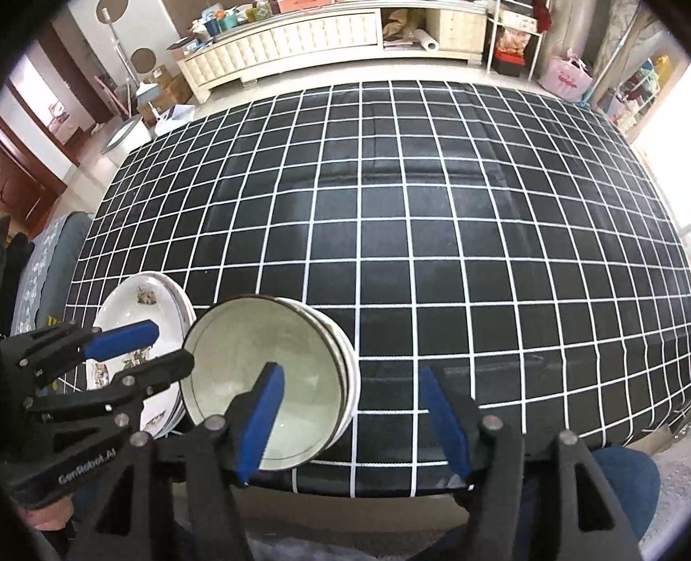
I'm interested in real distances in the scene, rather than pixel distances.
Q: Between the spot at <289, 245> and the spot at <342, 241>, what's the distance?
A: approx. 53 mm
Q: Between the spot at <309, 120> and the spot at <169, 357>, what's the distance?
A: approx. 359 mm
Q: Between the spot at <369, 151> and the spot at <447, 184>, what's the distance?
A: approx. 101 mm
Q: What's the range from the camera to the spot at <123, 381>?
A: approx. 89 mm
Q: Compare the spot at <169, 357> with the spot at <447, 184>: which one is closer to the camera?
A: the spot at <169, 357>
Q: Would you say the spot at <309, 120> lies more than 800 mm from where the camera is? Answer yes or no.
A: no
